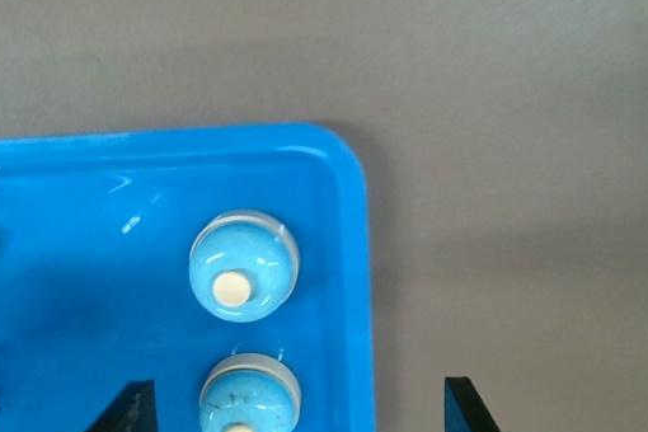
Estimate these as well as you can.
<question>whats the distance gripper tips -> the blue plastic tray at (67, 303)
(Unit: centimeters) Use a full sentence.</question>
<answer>The gap between the jaw tips and the blue plastic tray at (67, 303) is about 21.0 cm.</answer>
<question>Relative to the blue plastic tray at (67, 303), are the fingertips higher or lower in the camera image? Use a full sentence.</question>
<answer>The fingertips are lower in the camera image.</answer>
